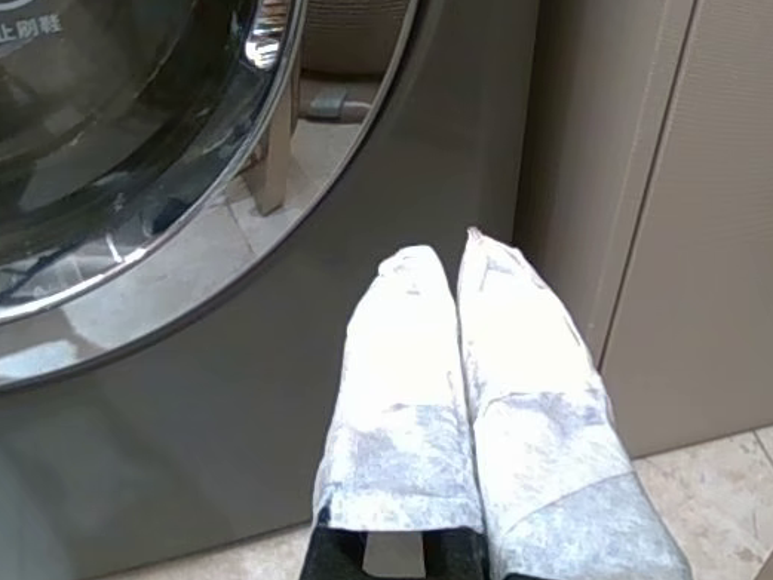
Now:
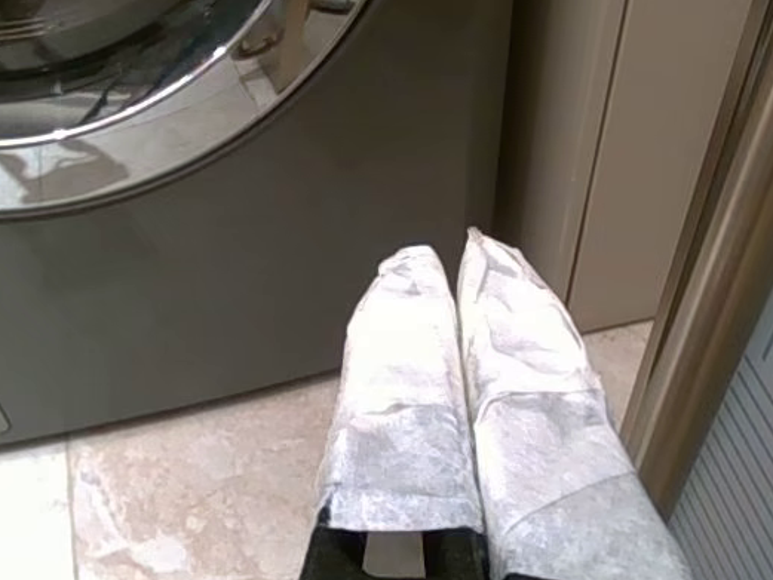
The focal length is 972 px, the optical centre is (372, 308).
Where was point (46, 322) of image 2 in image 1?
out of view
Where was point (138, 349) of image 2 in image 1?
[98, 512]
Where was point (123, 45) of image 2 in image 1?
[62, 215]
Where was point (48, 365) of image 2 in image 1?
out of view
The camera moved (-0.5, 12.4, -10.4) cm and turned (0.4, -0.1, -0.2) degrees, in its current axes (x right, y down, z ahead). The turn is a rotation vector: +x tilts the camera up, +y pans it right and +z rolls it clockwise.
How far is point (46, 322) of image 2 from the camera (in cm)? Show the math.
Match in image 1: out of view, so can't triangulate
Depth: about 78.4 cm
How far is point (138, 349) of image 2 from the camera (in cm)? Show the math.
Match in image 1: (98, 512)
Lens distortion: small
Without the rotation = (98, 512) rotated by (-0.4, 0.1, 0.2) degrees = (99, 518)
Disparity in y = 518 - 349 = 169 px
Pixels from centre = 518 - 308 = 210 px
Depth = (focal length * move down - pixels from centre * move ahead) / disparity = (972 * 12.4 - 210 * (-10.4)) / 169 = (12052.8 - (-2184)) / 169 = 14236.8 / 169 = 84.2 cm
